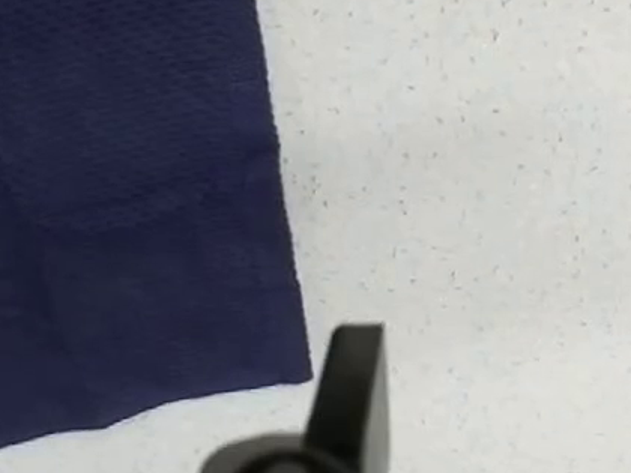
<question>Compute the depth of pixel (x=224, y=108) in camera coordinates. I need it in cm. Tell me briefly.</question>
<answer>About 51cm from the camera.</answer>
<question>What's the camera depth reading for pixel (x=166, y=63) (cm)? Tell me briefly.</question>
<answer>It's 50cm away.</answer>
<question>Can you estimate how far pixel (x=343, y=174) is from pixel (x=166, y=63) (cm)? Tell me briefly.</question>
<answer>10cm or so.</answer>
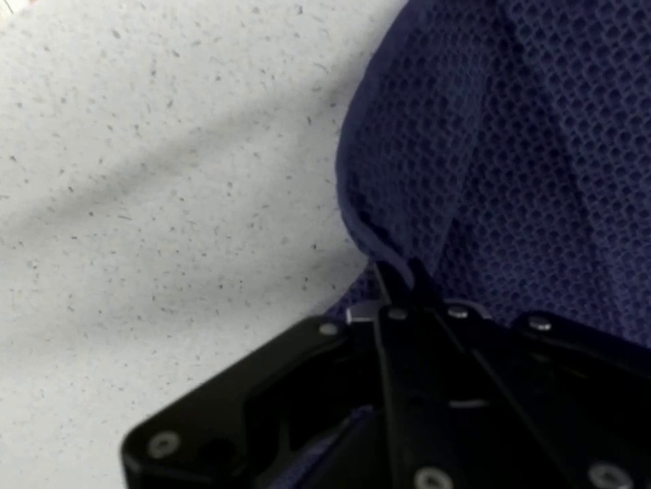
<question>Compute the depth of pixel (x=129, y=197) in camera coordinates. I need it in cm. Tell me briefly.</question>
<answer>About 22cm from the camera.</answer>
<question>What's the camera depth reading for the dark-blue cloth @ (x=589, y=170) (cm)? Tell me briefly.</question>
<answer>It's 18cm away.</answer>
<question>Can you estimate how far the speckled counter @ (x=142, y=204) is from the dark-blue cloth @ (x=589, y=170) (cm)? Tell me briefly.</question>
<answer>18cm or so.</answer>
